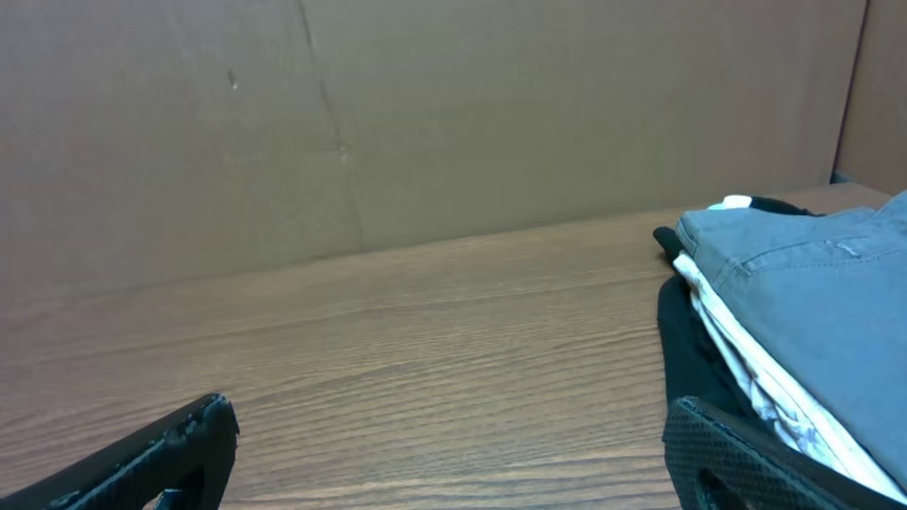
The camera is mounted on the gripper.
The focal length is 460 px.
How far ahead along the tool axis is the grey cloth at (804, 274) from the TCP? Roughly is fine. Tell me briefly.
Approx. 211 mm.
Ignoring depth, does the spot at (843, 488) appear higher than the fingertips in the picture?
No.
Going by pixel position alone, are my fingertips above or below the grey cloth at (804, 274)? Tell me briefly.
The fingertips appear below the grey cloth at (804, 274) in the camera image.
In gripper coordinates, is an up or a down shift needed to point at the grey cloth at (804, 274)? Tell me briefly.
You'd move down.
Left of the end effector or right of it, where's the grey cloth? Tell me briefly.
Pretty sure it's right.
